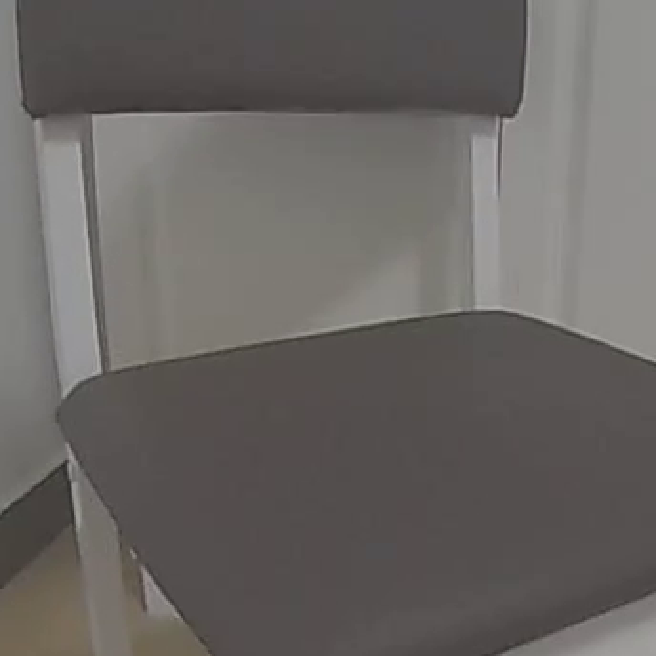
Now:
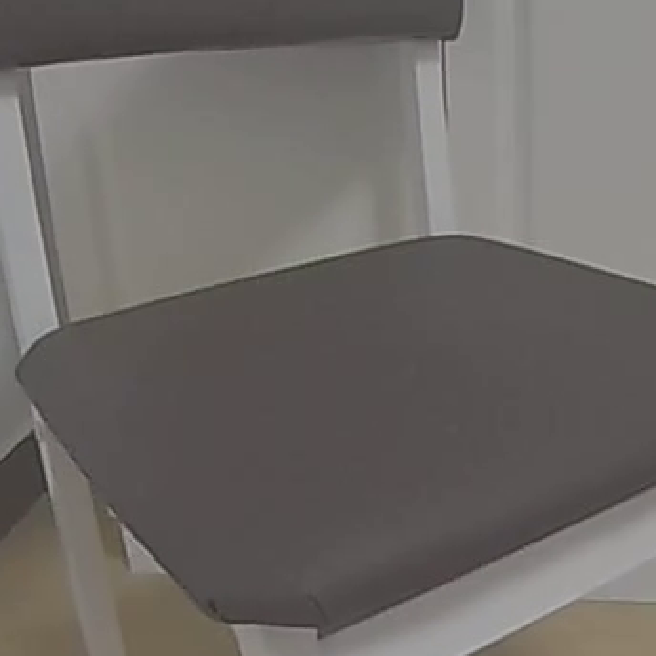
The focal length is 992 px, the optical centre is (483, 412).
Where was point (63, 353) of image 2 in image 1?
[103, 399]
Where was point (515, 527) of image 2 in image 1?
[542, 615]
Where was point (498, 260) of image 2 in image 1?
[540, 340]
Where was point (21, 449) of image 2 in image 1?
[51, 480]
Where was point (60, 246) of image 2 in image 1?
[107, 293]
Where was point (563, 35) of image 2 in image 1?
[618, 121]
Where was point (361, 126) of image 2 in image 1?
[413, 197]
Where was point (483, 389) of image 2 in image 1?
[518, 473]
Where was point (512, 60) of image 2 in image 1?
[566, 141]
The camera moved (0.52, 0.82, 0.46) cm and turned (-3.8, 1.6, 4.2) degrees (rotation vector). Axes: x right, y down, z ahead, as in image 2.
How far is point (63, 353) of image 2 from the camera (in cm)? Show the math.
In image 1: (103, 399)
Lens distortion: too large to triangulate
Estimated depth ≈ 57.2 cm
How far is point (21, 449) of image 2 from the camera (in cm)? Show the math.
In image 1: (51, 480)
Lens distortion: too large to triangulate
Estimated depth ≈ 124.0 cm
